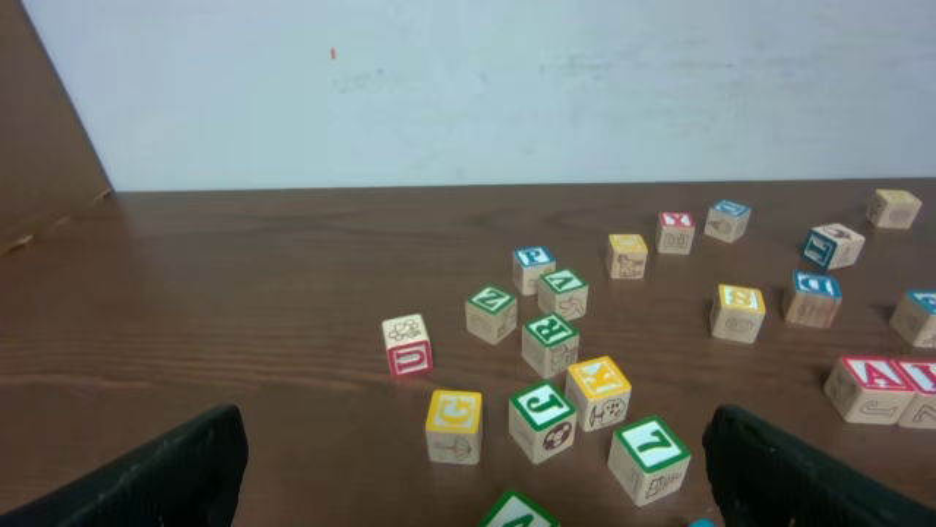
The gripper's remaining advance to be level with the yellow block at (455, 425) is 13.1 cm.
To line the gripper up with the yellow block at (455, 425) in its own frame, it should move 0.8 cm to the left and 12.9 cm down.
